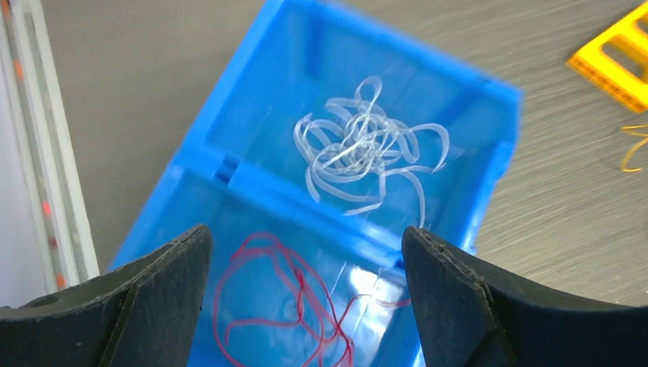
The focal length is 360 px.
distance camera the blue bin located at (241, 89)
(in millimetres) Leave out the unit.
275
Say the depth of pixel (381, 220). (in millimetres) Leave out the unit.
355
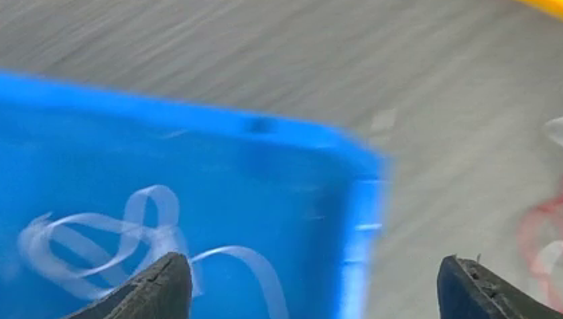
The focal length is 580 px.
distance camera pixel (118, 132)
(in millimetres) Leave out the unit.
280
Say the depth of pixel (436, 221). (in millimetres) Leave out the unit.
353
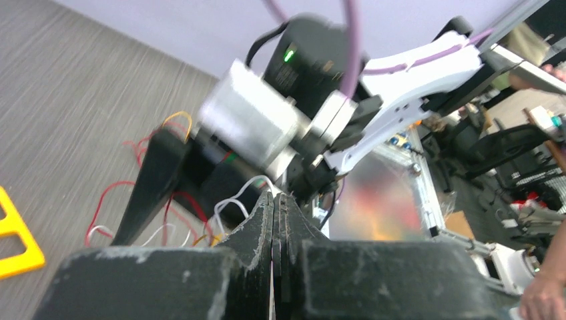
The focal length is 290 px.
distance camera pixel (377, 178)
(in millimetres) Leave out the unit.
872
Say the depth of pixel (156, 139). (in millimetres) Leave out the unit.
165
